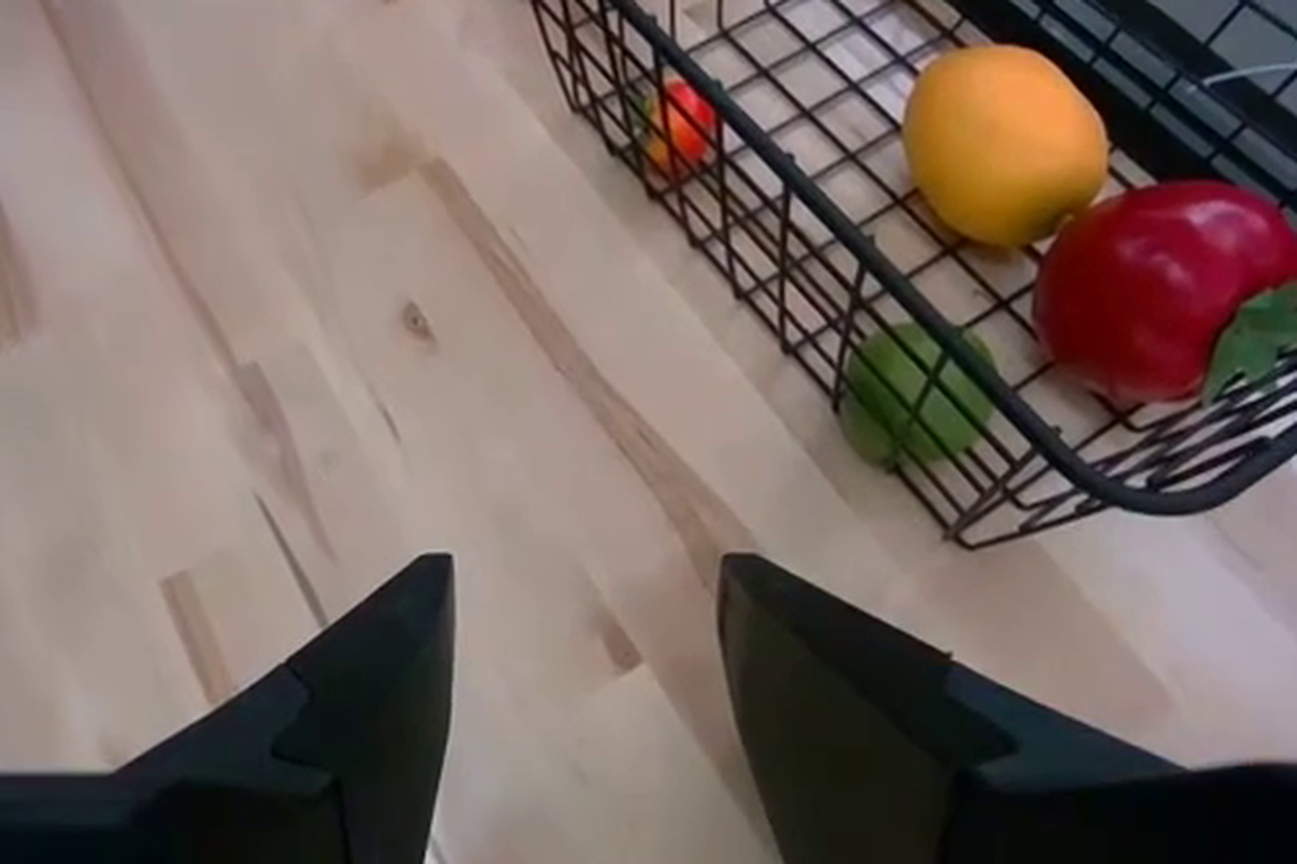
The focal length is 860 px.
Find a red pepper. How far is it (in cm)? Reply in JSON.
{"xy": [1166, 276], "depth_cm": 24.9}
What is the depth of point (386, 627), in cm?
8.3
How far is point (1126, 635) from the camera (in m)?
0.27
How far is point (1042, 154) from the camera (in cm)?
28.3
